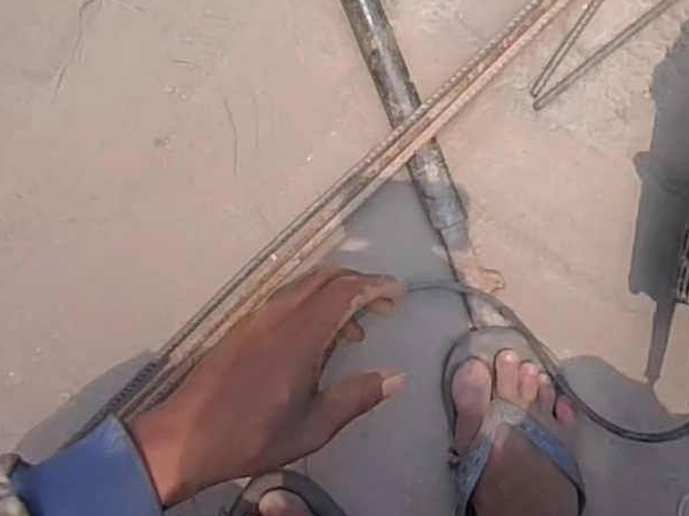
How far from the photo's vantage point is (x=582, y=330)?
577mm

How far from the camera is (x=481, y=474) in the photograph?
1.768 feet

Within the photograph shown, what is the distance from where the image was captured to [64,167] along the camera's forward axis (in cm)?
55.7

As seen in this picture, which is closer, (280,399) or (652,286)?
(280,399)

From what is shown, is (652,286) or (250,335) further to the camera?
(652,286)

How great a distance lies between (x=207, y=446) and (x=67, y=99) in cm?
34.1

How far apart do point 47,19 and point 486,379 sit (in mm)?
464

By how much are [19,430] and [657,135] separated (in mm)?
604

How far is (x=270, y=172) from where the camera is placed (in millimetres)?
557

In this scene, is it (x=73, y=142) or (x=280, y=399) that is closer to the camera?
(x=280, y=399)

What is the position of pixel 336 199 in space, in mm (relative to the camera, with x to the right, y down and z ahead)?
(-7, -49, 532)

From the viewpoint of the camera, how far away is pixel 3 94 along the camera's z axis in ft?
1.80

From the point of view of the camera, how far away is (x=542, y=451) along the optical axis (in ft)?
1.79

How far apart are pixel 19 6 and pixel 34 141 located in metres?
0.11

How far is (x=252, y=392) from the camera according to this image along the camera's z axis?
366 millimetres

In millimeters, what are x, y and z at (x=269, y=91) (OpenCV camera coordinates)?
(-63, -141, 542)

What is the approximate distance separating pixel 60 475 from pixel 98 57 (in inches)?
13.48

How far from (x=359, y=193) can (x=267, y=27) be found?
159 millimetres

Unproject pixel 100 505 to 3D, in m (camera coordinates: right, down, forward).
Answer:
(-0.118, 0.118, 0.336)

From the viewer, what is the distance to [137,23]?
533 millimetres

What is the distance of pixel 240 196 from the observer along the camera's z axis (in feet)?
1.84
